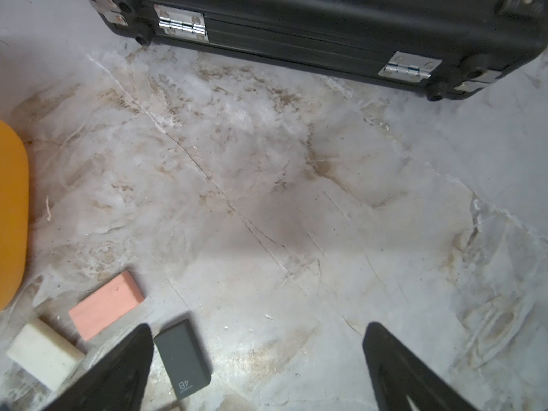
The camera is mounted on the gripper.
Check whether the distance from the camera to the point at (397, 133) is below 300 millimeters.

Yes.

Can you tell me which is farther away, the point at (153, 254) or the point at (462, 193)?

The point at (462, 193) sits farther back.

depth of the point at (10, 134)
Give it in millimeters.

Roughly 148 millimeters.

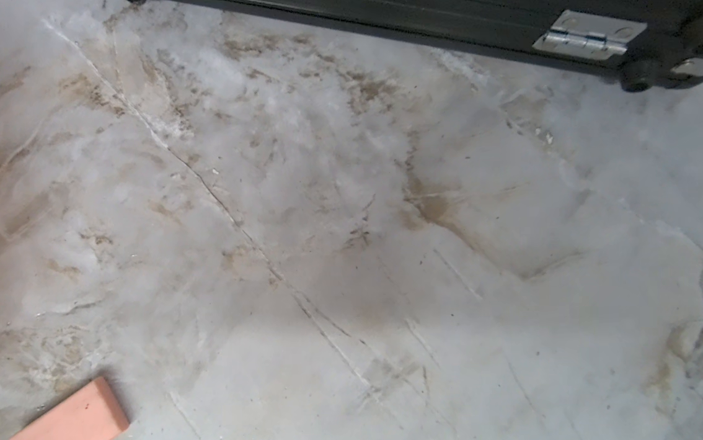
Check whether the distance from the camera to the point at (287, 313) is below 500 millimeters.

Yes.

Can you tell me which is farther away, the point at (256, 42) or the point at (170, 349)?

The point at (256, 42) sits farther back.

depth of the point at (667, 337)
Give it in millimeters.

Roughly 211 millimeters.

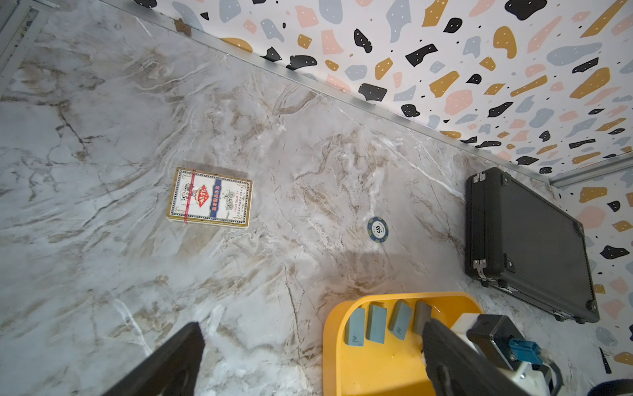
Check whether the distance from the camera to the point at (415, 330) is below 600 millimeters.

Yes.

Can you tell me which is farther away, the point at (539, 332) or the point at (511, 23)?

The point at (539, 332) sits farther back.

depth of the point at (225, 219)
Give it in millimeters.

Roughly 266 millimeters.

